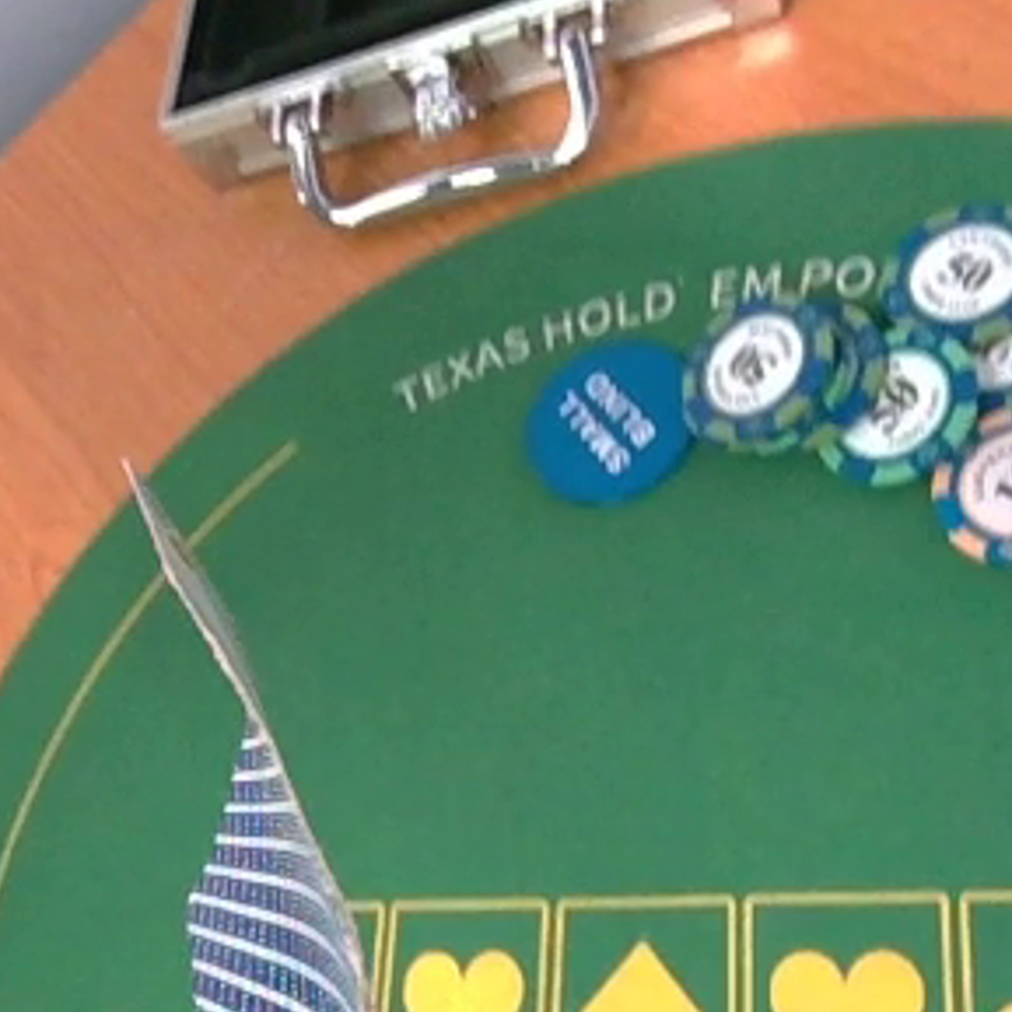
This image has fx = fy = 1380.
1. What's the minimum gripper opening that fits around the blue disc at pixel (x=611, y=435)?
Width-wise, the blue disc at pixel (x=611, y=435) comes in at 44 mm.
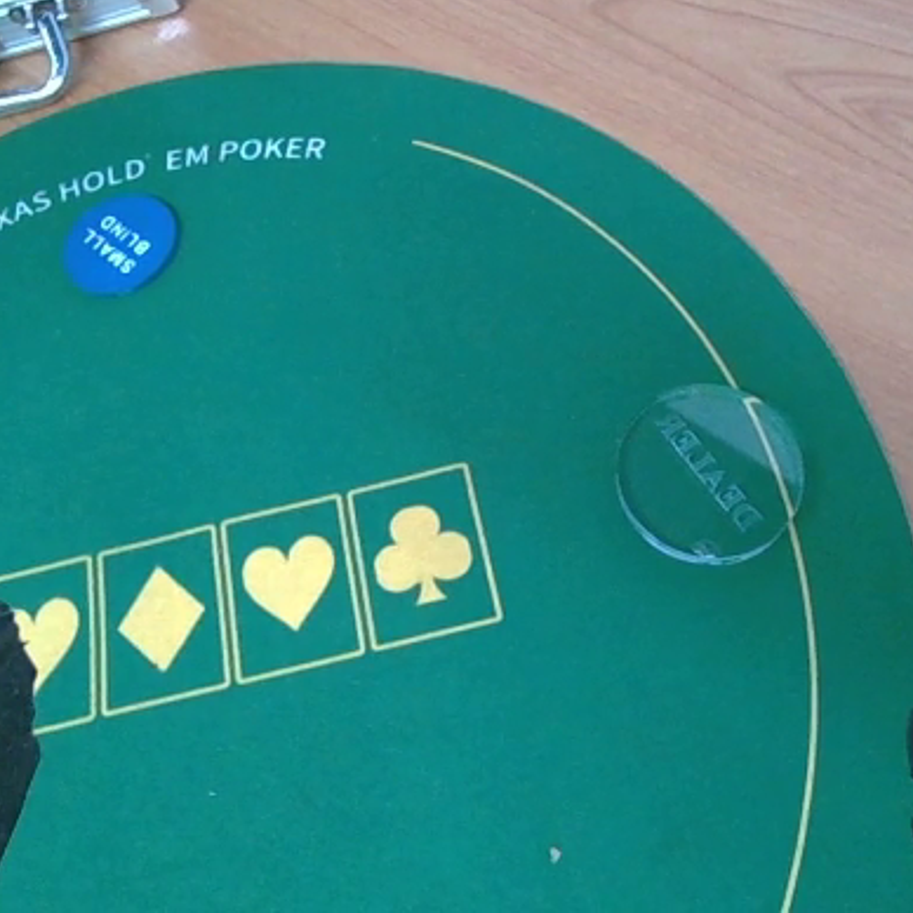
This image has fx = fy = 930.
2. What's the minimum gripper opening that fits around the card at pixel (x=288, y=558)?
Width-wise, the card at pixel (x=288, y=558) comes in at 42 mm.
